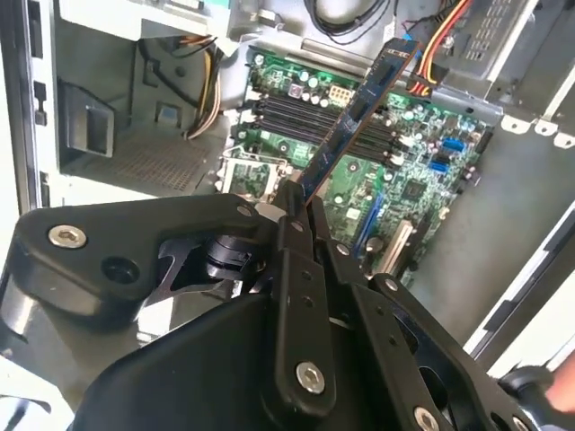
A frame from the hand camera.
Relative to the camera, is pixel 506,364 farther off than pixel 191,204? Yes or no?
yes

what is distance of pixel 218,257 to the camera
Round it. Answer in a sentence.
The depth is 10 cm.

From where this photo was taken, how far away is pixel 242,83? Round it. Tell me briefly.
Roughly 34 cm.

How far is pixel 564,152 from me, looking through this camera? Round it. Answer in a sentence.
Pixel 564,152 sits about 26 cm away.

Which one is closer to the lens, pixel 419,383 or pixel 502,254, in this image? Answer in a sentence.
Pixel 419,383 is nearer.

